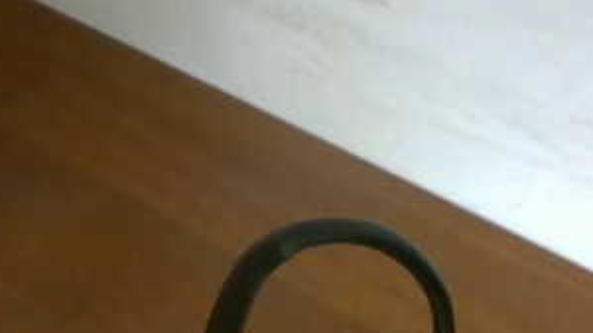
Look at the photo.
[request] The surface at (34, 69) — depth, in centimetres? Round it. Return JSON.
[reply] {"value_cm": 62}
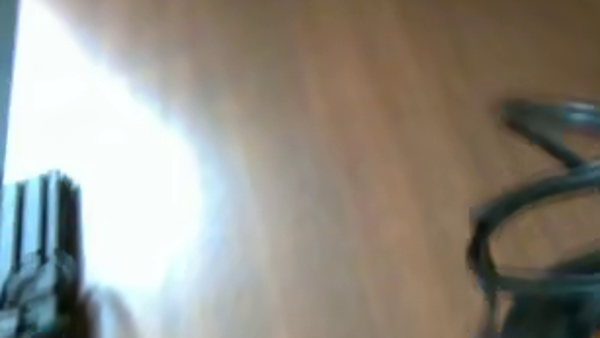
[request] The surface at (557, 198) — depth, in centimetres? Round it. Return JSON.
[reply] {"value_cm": 46}
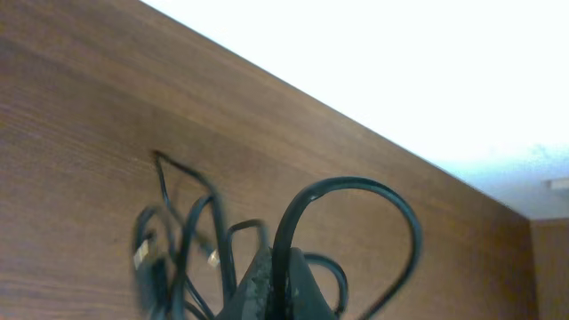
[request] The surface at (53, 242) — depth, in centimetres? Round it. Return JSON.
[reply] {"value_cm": 32}
